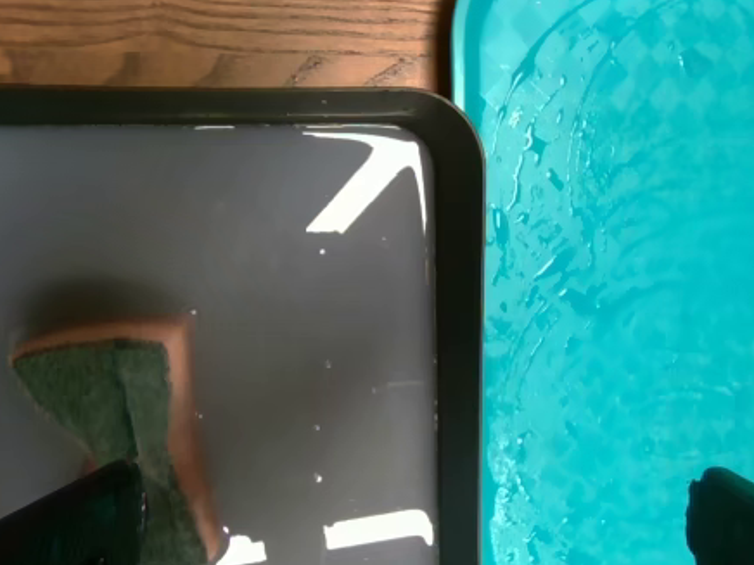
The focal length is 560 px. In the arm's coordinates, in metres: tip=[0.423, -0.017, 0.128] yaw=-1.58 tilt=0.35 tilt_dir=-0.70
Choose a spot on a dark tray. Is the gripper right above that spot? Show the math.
Dark tray: pixel (296, 292)
Where the gripper would land: (340, 320)
Offset right in the picture ≈ -0.016 m
Offset up in the picture ≈ 0.012 m
Picture right, in the arm's axes = (cos(yaw), sin(yaw)) = (cos(-1.58), sin(-1.58)) = (-0.009, -1.000)
Picture up, in the arm's axes = (-sin(yaw), cos(yaw)) = (1.000, -0.009)
Move = offset right × picture right + offset up × picture up = -0.016 × (-0.009, -1.000) + 0.012 × (1.000, -0.009) = (0.012, 0.016) m
Target = tip + move = (0.423, -0.017) + (0.012, 0.016) = (0.435, -0.001) m
Length of the move = √(0.012² + 0.016²) = 0.02000 m
Lined up (within 0.02 m)? 0.02000 ≥ 0.02, so no
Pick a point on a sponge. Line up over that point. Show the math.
Sponge: pixel (123, 420)
Where the gripper would land: (340, 320)
Offset right in the picture ≈ -0.074 m
Offset up in the picture ≈ -0.025 m
Picture right, in the arm's axes = (cos(yaw), sin(yaw)) = (cos(-1.58), sin(-1.58)) = (-0.009, -1.000)
Picture up, in the arm's axes = (-sin(yaw), cos(yaw)) = (1.000, -0.009)
Move = offset right × picture right + offset up × picture up = -0.074 × (-0.009, -1.000) + (-0.025) × (1.000, -0.009) = (-0.024, 0.074) m
Target = tip + move = (0.423, -0.017) + (-0.024, 0.074) = (0.399, 0.057) m
Length of the move = √((-0.024)² + 0.074²) = 0.078 m
Lined up already (within 0.02 m)? 0.078 ≥ 0.02, so no
